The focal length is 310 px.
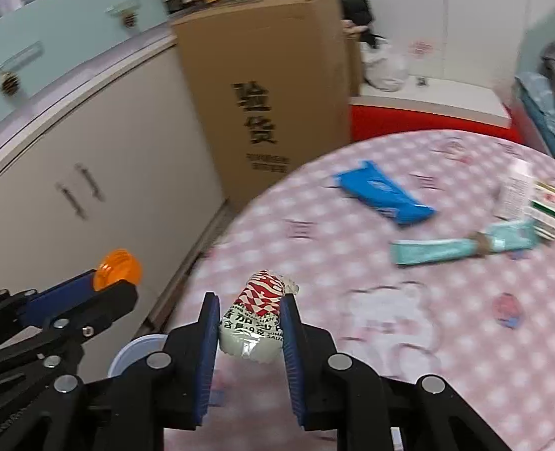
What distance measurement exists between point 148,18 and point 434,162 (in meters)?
0.945

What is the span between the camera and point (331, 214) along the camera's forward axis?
280mm

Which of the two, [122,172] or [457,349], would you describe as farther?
[122,172]

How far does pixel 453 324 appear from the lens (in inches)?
7.44

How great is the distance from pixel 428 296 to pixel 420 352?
4.5 cm

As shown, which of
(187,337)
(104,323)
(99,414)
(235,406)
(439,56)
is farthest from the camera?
(439,56)

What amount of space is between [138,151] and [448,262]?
2.660 ft

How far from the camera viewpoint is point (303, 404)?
67 millimetres

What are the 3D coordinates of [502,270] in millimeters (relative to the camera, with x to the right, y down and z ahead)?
(189, 37, 207)

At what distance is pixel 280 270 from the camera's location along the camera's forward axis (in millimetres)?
247

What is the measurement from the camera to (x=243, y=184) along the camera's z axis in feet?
3.763

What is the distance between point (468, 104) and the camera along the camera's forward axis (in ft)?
3.242

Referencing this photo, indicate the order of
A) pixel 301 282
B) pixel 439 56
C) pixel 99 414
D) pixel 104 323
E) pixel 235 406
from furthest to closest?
pixel 439 56 → pixel 301 282 → pixel 235 406 → pixel 104 323 → pixel 99 414

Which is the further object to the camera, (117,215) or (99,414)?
(117,215)

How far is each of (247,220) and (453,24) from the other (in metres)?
1.346

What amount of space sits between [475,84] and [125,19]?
1.431 metres

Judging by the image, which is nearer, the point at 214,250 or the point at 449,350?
the point at 449,350

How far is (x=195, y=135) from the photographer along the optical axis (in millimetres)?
1017

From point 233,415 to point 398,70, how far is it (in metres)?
1.285

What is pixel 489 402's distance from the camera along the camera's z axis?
0.143 m

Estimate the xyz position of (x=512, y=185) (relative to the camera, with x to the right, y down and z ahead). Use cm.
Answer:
(22.1, -3.6, 22.6)

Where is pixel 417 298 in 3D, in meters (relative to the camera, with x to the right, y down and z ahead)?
(0.105, 0.053, 0.209)

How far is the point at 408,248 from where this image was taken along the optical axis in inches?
9.24
